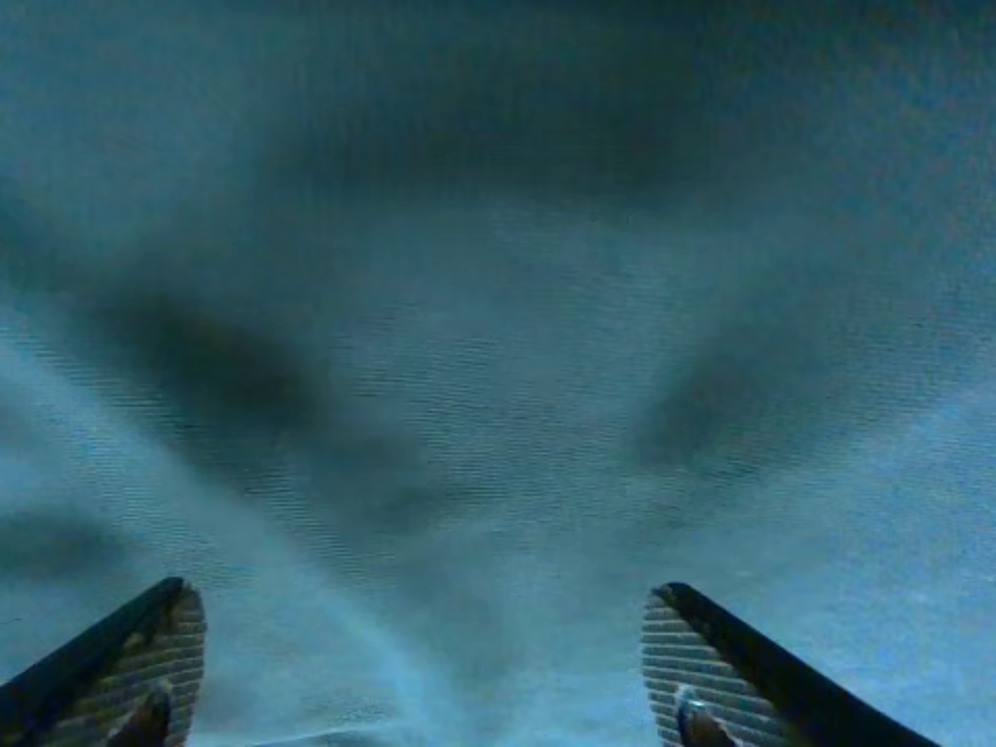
### Which way and how far, horizontally and vertically, to line the fingers up with the fabric at (434, 320)?
Needs 0.2 cm right and 3.7 cm up to point at the fabric at (434, 320).

### How far forward is the fabric at (434, 320), measured from the fingertips along where the gripper points?
Something like 2.1 cm.

